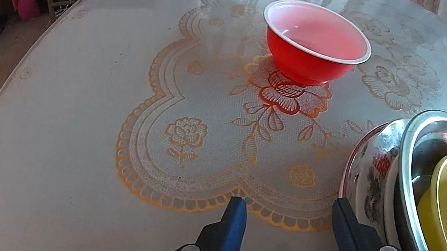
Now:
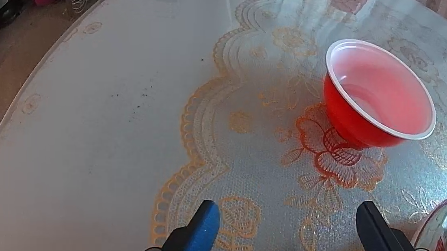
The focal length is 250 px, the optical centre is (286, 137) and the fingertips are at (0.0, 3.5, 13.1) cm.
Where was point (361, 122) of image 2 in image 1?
[299, 55]
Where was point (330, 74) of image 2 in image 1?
[269, 24]
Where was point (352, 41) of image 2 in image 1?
[291, 1]
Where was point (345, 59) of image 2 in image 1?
[284, 15]
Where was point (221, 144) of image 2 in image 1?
[180, 83]
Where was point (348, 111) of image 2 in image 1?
[286, 48]
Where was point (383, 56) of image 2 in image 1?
[322, 12]
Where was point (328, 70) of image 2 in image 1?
[265, 19]
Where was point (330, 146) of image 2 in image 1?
[274, 83]
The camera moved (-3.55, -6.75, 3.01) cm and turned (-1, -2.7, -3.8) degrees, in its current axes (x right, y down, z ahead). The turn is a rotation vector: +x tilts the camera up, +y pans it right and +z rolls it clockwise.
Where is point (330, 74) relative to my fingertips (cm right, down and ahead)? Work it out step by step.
Same point in image 1: (269, 24)
Lens distortion: too large to triangulate
Depth by eye ≈ 19.4 cm
Right of the camera = (x - centre x) · depth / focal length = (330 - 286) · 19.4 / 250 = 3.4 cm
Down from the camera = (y - centre y) · depth / focal length = (74 - 137) · 19.4 / 250 = -4.9 cm
From the fingertips = (right, down, depth) - fingertips = (3.4, -4.9, 19.4) - (0.0, 3.5, 13.1) = (3.4, -8.4, 6.3) cm
Between the fingers? no
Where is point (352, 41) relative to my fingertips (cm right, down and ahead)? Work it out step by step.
Same point in image 1: (291, 1)
Lens distortion: too large to triangulate
Depth by eye ≈ 23.0 cm
Right of the camera ≈ 6.5 cm
Down from the camera ≈ -9.5 cm
From the fingertips = (right, down, depth) - fingertips = (6.5, -9.5, 23.0) - (0.0, 3.5, 13.1) = (6.5, -13.0, 9.9) cm
Between the fingers? no
